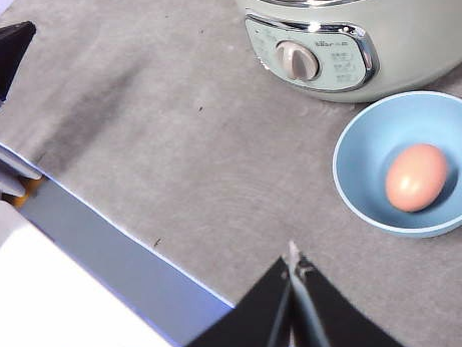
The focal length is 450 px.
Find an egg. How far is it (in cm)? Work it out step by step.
Position in the image: (416, 178)
Opposite edges: (400, 209), (431, 145)
Span in pixels = sqrt((431 - 400)^2 + (209 - 145)^2) = 71 px
True span: about 5.6 cm
Depth = focal length * true span / span in pixels = 450 * 5.6 / 71 = 35.5 cm
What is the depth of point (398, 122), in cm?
37.8
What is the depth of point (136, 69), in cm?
56.9
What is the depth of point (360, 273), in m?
0.363
